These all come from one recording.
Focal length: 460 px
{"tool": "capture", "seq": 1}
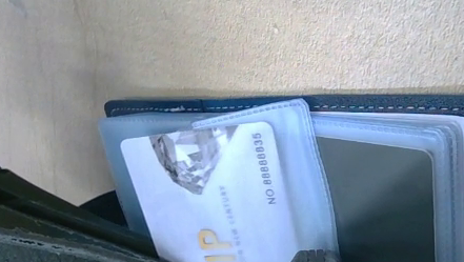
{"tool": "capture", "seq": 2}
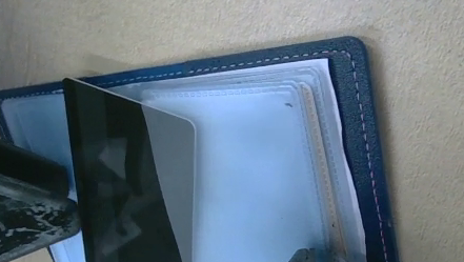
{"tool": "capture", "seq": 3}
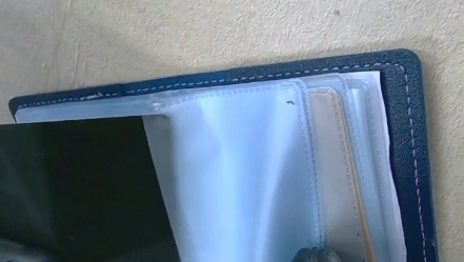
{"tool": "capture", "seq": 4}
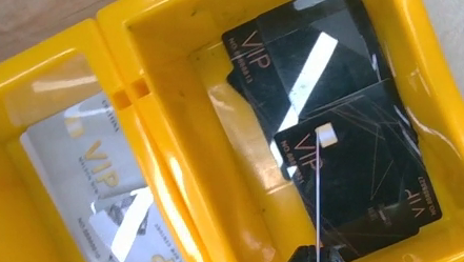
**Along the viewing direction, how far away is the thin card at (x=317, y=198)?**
About 24.0 cm.

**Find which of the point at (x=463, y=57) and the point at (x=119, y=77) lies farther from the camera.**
The point at (x=463, y=57).

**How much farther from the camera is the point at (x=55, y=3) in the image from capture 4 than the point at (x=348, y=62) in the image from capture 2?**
15.0 cm.

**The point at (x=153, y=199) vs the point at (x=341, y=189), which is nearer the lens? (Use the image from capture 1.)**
The point at (x=341, y=189).

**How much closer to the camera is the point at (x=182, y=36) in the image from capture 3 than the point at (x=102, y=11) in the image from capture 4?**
4.3 cm.

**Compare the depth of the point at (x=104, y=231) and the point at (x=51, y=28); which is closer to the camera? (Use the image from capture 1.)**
The point at (x=104, y=231).

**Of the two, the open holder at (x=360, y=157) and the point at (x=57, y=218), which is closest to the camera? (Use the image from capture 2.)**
The open holder at (x=360, y=157).

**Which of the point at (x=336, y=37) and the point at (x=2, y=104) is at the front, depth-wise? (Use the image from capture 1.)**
The point at (x=336, y=37).

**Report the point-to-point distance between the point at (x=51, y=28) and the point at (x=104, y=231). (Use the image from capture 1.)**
About 10.1 cm.

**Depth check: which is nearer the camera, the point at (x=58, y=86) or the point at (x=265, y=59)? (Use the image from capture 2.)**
The point at (x=265, y=59).

